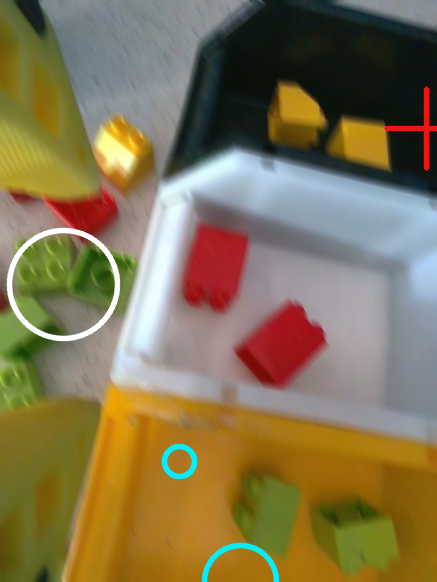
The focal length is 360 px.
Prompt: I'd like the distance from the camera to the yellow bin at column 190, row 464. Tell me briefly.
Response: 8.0 inches from the camera.

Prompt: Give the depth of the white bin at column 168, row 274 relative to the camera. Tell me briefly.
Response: About 7.5 inches from the camera.

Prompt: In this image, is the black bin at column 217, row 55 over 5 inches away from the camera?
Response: Yes.

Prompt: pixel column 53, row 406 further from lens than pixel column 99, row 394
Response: No.

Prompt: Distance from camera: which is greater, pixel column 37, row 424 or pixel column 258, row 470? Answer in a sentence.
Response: My answer is pixel column 258, row 470.

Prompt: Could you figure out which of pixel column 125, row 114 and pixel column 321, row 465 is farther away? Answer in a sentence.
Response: Pixel column 125, row 114 is more distant.

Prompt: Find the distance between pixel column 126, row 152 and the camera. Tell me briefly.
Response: 8.9 inches, roughly.

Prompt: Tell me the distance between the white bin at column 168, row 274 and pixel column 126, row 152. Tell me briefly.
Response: Just about 3.7 inches.

